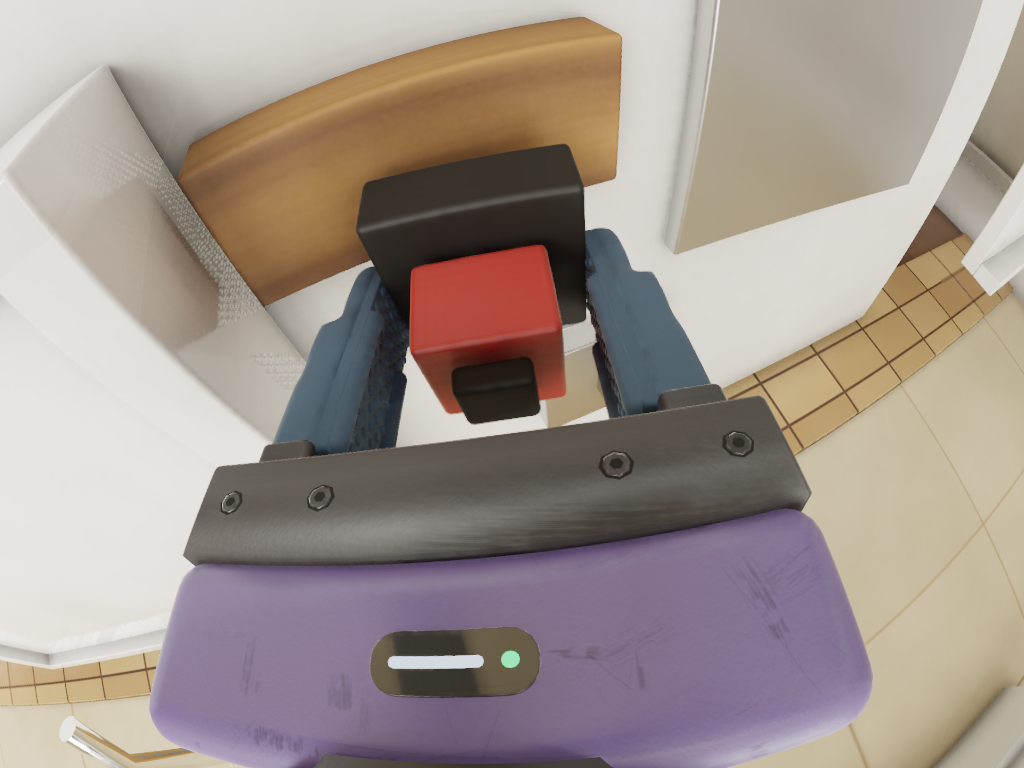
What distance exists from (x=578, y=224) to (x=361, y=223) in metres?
0.057

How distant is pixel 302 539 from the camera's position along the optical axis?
0.061 m

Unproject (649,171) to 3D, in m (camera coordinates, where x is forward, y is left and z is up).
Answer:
(0.203, -0.065, 0.100)

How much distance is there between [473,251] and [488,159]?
2.6cm

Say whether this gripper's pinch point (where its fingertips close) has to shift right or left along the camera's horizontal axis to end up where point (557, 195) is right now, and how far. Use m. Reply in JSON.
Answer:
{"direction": "right", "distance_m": 0.018}

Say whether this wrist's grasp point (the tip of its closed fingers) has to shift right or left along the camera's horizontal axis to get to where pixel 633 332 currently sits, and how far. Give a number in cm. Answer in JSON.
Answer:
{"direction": "right", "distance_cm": 3.3}

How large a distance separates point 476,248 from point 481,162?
0.079ft

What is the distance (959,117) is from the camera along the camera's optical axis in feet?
0.774

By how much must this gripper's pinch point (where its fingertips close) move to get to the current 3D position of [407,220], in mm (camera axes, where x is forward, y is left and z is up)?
(-37, 19, 9)

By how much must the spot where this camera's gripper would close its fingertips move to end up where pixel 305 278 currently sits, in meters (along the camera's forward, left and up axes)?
(0.001, 0.064, 0.004)

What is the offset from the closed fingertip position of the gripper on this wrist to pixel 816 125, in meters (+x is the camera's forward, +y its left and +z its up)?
(0.042, -0.170, 0.106)

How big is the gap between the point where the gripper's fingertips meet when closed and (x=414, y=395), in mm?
145

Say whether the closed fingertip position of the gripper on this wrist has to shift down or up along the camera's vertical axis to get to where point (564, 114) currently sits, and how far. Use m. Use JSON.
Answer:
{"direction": "up", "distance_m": 0.055}

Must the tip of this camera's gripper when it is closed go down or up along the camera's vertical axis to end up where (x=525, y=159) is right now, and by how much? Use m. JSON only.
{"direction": "up", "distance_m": 0.028}

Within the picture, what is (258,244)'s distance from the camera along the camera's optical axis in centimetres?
13.1

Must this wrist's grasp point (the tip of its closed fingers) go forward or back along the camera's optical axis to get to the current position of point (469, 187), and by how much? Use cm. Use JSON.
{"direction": "back", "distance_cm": 3.5}

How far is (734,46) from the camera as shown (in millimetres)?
142

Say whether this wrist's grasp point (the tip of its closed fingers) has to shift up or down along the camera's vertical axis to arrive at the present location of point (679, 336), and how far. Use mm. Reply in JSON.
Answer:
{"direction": "down", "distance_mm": 22}

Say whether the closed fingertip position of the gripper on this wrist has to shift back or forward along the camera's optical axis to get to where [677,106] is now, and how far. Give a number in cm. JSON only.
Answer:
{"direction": "forward", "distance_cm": 2.5}

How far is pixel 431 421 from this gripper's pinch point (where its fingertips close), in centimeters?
17.8
